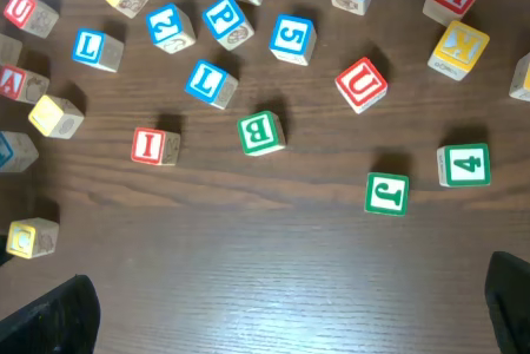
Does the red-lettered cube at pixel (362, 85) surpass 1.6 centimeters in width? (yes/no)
yes
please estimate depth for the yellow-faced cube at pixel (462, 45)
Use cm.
~28.2 centimeters
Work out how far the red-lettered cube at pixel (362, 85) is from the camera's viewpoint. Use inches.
~11.7 inches
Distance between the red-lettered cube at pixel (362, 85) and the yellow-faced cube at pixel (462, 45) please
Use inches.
~3.1 inches
